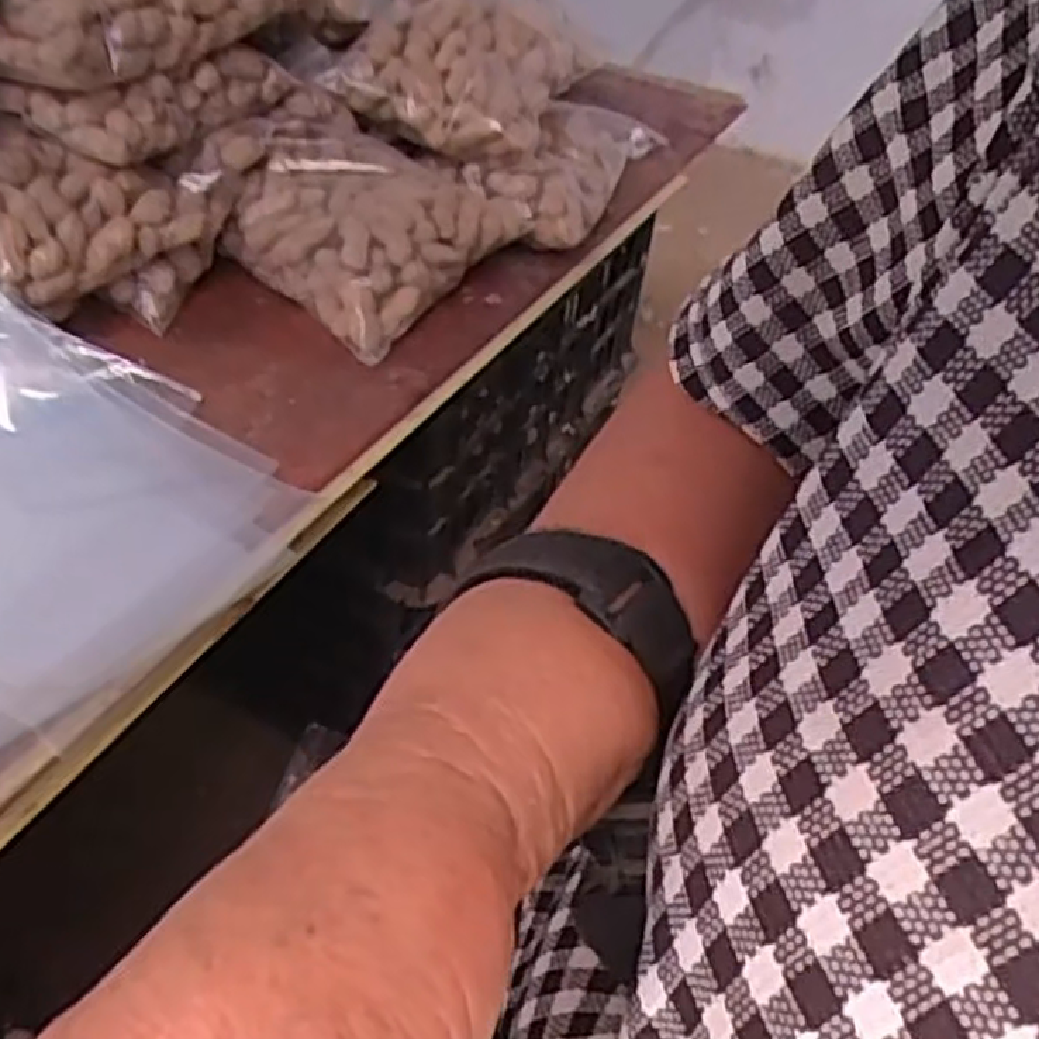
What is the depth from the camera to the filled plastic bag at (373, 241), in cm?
65.9
